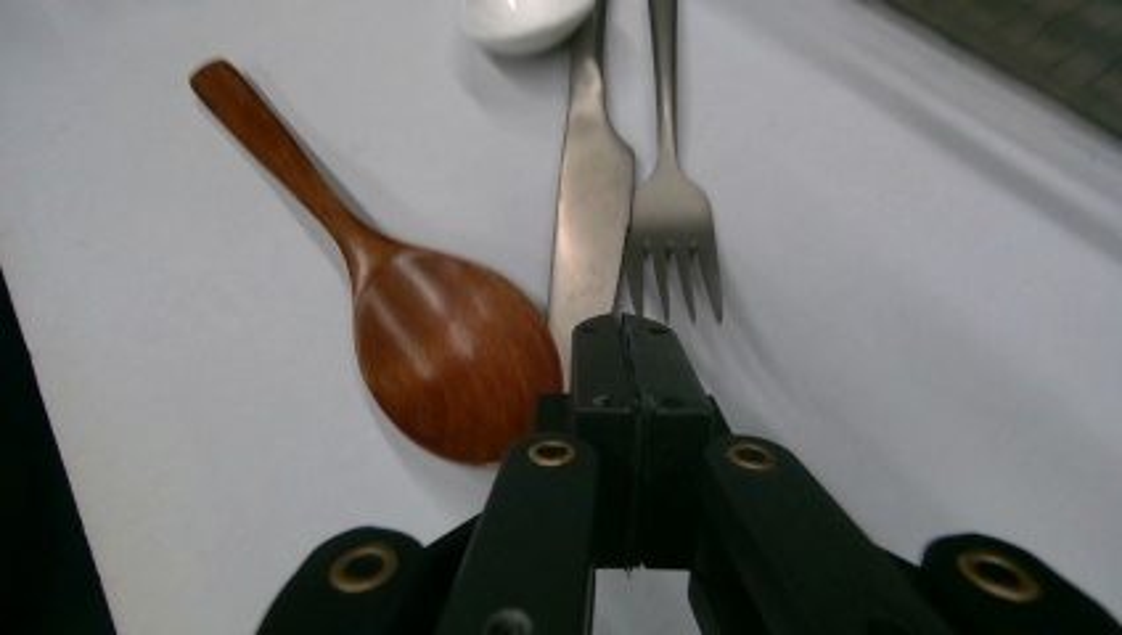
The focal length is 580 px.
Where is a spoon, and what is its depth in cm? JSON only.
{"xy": [517, 27], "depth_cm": 17.8}
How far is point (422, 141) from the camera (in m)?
0.178
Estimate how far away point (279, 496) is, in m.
0.133
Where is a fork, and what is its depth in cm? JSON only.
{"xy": [670, 215], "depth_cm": 15.3}
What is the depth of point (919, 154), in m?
0.154
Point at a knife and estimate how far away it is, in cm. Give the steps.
Location: (596, 157)
Opposite edges: (558, 190), (629, 197)
Span in pixels = √((629 - 558)² + (197 - 190)²) = 71 px
Real span ≈ 2.0 cm
Distance = focal length · real span / span in pixels = 580 · 2.0 / 71 = 16.3 cm
